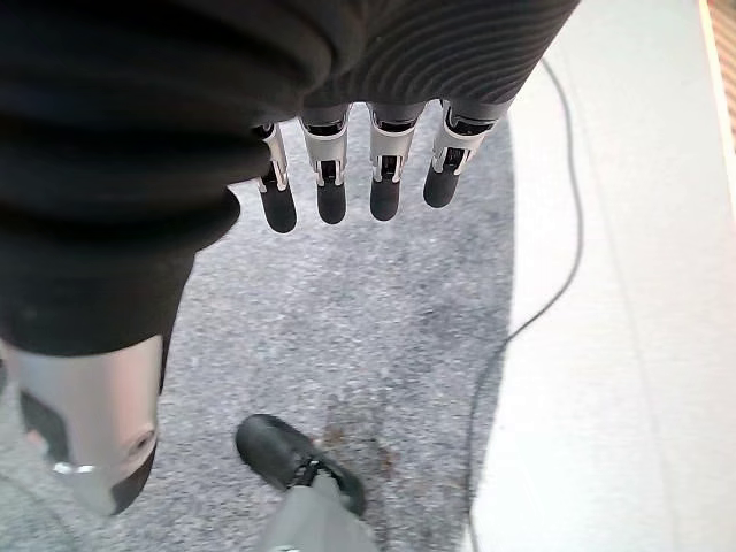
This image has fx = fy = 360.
Query: Depth estimate for the spot at pixel (423,481), please.
Result: About 51.7 centimeters
Query: If I'm looking through this camera, how far away is the spot at pixel (528,313)?
Result: About 62.9 centimeters
Query: Estimate, in the real 3D scene, the distance from the spot at pixel (620,244) to the spot at pixel (610,252).
Result: About 3.1 centimeters
Query: Give me the direct distance from the spot at pixel (423,481) to the spot at pixel (372,376).
Result: About 16.0 centimeters
Query: In this picture, how far from the camera is the spot at pixel (395,271)?
Result: About 64.1 centimeters
Query: Tell me the distance from the viewpoint to the spot at pixel (372,376).
Result: About 56.9 centimeters
